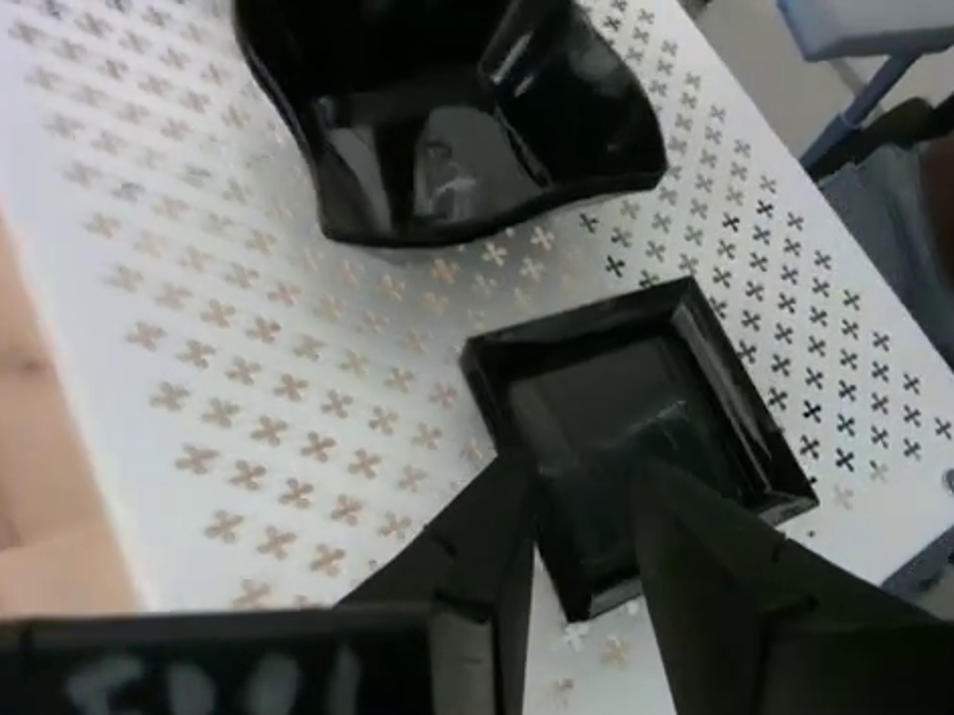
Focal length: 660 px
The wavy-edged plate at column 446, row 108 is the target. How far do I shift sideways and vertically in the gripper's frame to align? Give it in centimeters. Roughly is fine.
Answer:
It's 4cm to the left and 6cm up.
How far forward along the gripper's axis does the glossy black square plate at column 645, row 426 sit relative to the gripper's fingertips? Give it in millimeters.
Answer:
About 47mm, forward only.
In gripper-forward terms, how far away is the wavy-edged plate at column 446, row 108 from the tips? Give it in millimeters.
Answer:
112mm in the pointing direction.
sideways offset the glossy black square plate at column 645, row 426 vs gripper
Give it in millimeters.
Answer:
That's 17mm to the right.
